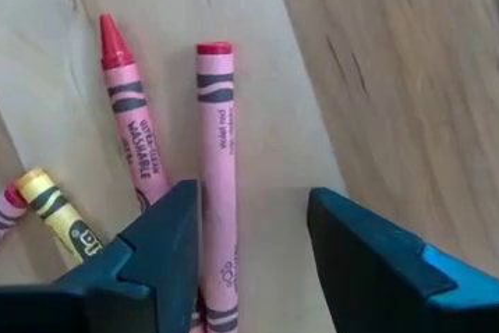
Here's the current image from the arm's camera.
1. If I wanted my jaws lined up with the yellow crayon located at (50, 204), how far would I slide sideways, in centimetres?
Left: 6cm.
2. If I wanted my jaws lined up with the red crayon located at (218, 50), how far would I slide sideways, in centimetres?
Left: 1cm.
